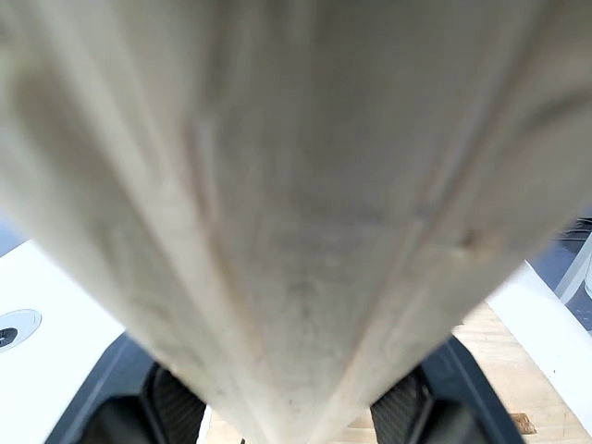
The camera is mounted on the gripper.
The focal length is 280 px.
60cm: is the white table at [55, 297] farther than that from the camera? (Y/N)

N

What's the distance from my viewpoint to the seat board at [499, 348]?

18.5cm

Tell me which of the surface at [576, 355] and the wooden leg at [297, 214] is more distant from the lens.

The surface at [576, 355]

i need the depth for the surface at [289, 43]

3.2cm

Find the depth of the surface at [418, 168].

4.0cm

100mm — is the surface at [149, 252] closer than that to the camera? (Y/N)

Y

